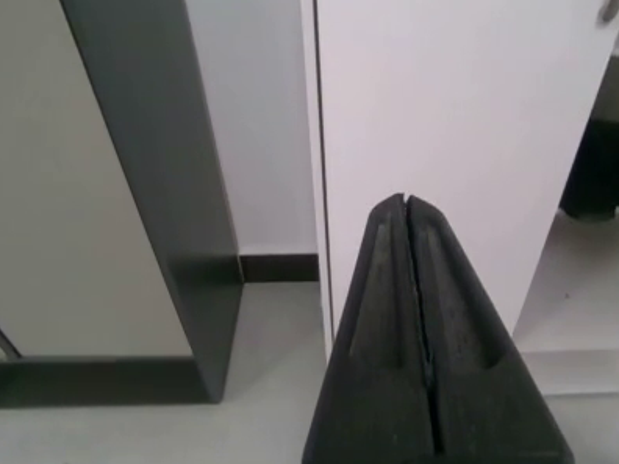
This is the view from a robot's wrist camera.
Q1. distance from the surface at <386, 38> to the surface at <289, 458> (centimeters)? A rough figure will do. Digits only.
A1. 64

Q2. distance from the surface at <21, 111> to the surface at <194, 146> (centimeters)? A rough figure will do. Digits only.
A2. 27

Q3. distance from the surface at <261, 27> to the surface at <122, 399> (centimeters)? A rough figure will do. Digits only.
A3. 61

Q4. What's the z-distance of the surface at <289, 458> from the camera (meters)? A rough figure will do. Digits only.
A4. 0.79

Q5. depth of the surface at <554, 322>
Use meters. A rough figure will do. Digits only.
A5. 0.76

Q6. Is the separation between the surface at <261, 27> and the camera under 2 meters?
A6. Yes.

